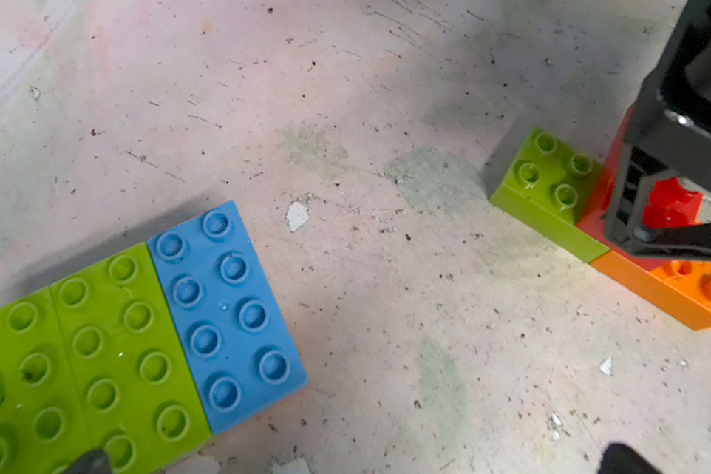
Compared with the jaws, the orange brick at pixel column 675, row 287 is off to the right.
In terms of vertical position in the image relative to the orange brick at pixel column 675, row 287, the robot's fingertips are further down.
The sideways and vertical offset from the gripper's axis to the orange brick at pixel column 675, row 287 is 0.12 meters right and 0.03 meters down.
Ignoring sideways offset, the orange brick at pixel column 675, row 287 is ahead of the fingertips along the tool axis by 0.09 meters.
